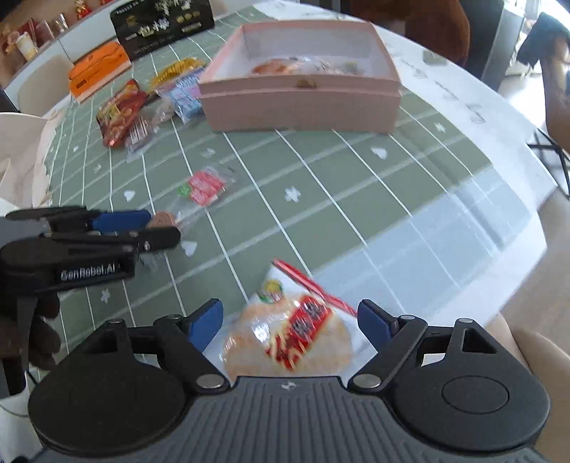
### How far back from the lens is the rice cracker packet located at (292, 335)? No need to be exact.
16cm

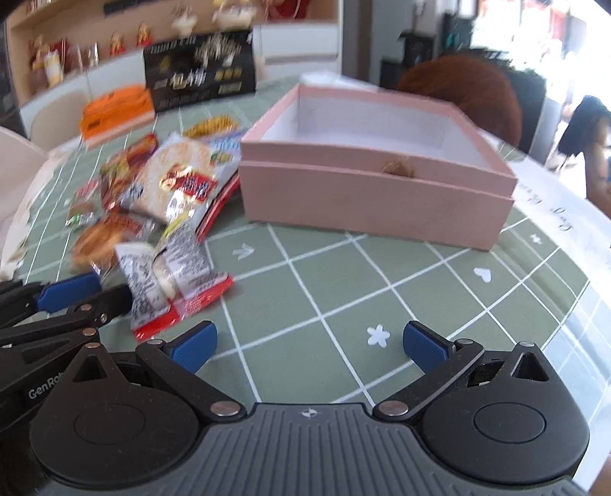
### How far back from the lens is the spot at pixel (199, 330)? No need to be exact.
11cm

